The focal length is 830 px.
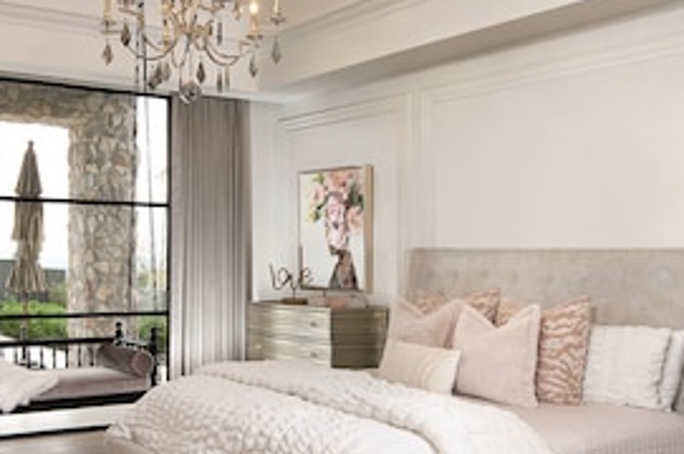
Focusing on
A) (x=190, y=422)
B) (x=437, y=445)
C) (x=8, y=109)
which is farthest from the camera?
(x=8, y=109)

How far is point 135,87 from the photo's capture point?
19.6 ft

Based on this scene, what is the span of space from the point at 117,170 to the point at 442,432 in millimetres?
4005

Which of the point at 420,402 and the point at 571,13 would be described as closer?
the point at 420,402

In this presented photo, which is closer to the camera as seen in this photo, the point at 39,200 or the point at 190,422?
the point at 190,422

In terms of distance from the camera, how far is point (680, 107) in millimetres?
4309

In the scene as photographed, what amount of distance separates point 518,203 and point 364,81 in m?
1.59

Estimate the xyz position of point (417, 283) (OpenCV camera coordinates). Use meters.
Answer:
(0.44, 0.36, 5.36)

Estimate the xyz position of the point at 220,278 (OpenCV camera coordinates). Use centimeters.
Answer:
(-96, 41, 642)

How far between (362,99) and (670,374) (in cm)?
291

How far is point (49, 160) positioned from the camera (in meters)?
5.78

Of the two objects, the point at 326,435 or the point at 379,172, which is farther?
the point at 379,172

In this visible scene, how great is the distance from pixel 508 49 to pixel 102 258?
314 centimetres

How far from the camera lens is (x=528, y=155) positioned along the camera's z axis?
4948 mm

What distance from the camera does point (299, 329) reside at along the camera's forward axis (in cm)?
598

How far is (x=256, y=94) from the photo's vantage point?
6.36m

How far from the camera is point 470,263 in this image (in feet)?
16.7

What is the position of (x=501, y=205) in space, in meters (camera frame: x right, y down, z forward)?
(0.88, -0.12, 5.08)

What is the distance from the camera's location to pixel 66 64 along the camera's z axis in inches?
211

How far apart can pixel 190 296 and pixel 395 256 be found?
160 centimetres

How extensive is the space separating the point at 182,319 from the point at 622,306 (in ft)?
10.4

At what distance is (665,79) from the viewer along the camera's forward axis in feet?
14.4

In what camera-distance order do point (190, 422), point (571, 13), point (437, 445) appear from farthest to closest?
point (571, 13) → point (190, 422) → point (437, 445)
